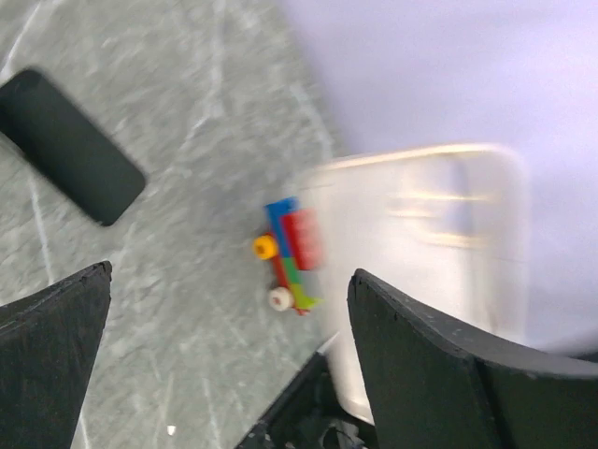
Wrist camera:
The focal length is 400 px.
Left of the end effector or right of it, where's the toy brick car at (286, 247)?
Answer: right
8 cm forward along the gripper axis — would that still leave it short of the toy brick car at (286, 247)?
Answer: yes
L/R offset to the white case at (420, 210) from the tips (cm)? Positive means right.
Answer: 7.8
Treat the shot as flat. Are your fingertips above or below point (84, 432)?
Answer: above
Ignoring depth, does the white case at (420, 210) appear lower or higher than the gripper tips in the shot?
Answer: higher
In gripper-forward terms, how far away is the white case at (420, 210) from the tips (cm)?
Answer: 3.1
